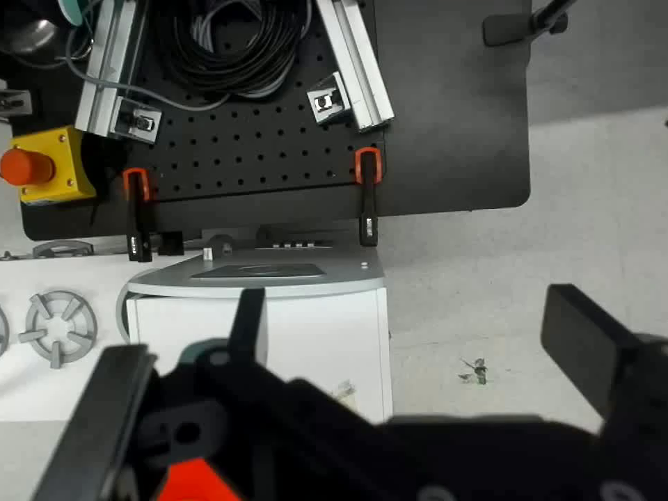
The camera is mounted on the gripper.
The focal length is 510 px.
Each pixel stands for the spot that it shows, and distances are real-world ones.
The straight-line distance between the point at (566, 42) and the point at (408, 325) is 0.80 m.
The depth at the point at (480, 222) is 1.32 m.
In camera coordinates, the point at (367, 444) has a depth of 0.08 m.
From where the picture was taken, the point at (408, 325) is about 1.36 m away.
